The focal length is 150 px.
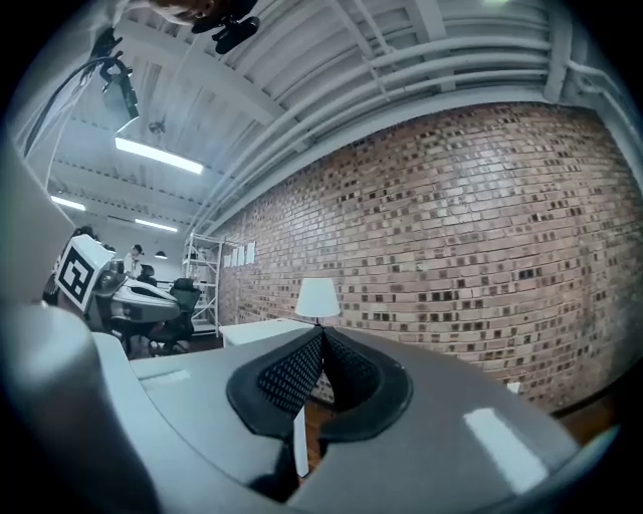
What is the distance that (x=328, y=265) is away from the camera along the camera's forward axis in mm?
1184

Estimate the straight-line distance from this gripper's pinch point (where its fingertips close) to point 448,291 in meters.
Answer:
0.92

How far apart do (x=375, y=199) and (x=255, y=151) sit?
201.7 centimetres

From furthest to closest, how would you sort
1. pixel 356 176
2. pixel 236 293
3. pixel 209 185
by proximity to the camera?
1. pixel 209 185
2. pixel 236 293
3. pixel 356 176

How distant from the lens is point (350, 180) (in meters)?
1.19

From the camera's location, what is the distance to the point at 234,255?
89.64 inches

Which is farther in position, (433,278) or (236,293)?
(236,293)

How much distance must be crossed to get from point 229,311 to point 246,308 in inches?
25.31

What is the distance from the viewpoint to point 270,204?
6.088ft

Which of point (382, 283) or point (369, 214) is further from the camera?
point (369, 214)

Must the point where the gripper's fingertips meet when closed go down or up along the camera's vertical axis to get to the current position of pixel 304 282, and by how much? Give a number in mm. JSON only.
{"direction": "down", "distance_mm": 77}

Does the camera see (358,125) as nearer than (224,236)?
Yes

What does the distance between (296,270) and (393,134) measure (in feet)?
4.84

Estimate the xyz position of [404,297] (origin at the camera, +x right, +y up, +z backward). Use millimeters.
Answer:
(481, -255, -827)

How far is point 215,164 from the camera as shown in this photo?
203.3 cm

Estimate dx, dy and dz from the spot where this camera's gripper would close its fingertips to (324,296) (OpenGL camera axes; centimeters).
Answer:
(0.8, -13.0, -54.4)

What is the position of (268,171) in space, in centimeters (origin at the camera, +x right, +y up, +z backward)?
(-85.7, 130.9, -211.0)

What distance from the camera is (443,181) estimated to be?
0.77 metres

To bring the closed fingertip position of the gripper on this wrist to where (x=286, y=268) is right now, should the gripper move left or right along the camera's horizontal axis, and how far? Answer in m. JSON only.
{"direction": "left", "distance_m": 0.356}

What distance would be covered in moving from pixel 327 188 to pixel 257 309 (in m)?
1.55

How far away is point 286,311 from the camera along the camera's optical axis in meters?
1.37

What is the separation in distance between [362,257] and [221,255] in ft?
9.31

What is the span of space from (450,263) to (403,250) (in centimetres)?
28.7

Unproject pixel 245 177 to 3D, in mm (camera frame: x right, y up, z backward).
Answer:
(-1198, 1197, -2026)

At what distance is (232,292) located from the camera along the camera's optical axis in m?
2.15

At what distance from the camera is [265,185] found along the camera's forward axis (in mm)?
2043

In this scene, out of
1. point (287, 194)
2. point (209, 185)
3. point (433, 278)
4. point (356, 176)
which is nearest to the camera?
point (433, 278)
